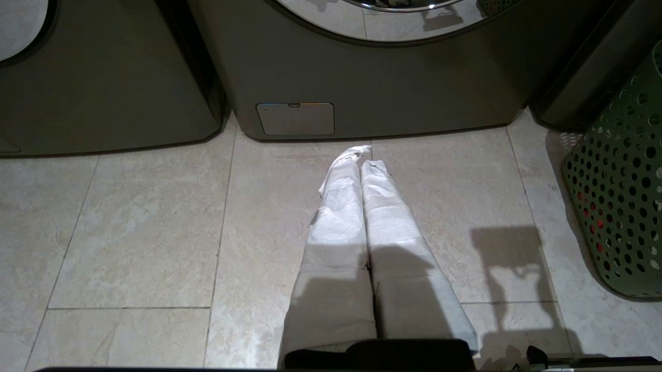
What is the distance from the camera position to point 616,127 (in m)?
0.608

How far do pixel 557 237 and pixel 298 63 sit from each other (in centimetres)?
63.2

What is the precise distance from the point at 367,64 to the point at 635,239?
539 millimetres

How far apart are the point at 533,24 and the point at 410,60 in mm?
204

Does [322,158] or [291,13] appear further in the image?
[322,158]

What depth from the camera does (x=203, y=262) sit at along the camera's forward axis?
72.2 cm

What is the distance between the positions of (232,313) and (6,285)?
1.600ft

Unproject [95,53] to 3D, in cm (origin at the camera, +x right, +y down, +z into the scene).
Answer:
(-40.6, -22.9, 59.2)

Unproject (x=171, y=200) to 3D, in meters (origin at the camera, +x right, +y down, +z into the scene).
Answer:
(-0.364, 0.033, 0.789)

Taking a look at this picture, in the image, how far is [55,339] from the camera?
662mm

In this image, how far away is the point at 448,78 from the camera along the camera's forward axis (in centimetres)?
67.5

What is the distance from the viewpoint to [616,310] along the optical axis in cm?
66.0

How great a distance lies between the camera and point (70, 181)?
81.6 centimetres

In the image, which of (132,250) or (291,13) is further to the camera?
(132,250)

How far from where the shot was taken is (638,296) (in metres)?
0.637

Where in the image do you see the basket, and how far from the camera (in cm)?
(622, 194), 59.9 cm

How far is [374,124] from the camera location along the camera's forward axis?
0.787 metres
